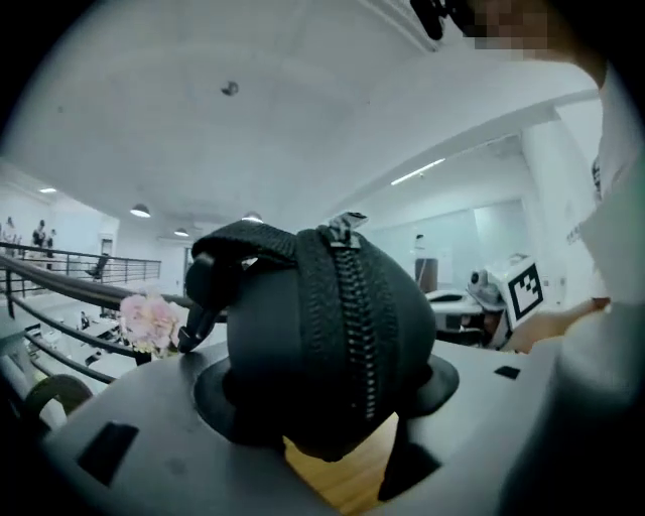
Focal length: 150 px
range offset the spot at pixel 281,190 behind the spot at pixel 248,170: 89 cm
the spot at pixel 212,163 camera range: 264 cm
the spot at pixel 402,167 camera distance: 124 cm
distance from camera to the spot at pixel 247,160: 277 cm
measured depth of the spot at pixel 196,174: 285 cm
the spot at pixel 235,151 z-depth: 247 cm
